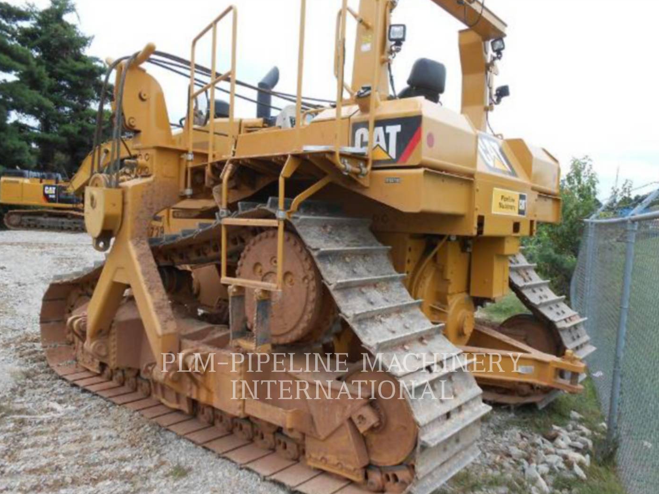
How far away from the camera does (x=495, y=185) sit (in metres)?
3.86

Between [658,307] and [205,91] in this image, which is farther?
[205,91]

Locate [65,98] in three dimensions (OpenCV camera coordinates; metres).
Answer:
(-12.87, -7.27, 26.34)

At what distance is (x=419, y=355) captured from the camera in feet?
10.2

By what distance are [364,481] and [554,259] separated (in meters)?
7.16

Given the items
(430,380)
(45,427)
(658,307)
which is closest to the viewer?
(430,380)

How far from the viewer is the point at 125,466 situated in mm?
3763

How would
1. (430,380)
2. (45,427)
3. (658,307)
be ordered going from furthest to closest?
(45,427), (658,307), (430,380)

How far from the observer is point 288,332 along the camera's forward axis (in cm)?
365

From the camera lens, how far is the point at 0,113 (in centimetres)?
2134

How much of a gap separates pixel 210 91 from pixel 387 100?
4.74ft

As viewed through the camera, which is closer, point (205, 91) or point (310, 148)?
point (310, 148)

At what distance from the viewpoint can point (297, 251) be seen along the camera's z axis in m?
3.49

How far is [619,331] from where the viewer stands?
4232 millimetres

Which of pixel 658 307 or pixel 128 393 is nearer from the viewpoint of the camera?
pixel 658 307

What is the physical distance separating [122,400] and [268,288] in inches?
91.7

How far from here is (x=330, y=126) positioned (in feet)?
12.1

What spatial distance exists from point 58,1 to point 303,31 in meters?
28.5

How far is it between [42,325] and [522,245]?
8847 mm

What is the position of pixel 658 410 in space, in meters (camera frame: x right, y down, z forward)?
(2.08, 1.03, 3.42)

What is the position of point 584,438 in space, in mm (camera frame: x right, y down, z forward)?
(2105, 1581, 4465)

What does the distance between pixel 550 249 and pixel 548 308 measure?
4628 millimetres

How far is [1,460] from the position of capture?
382 centimetres
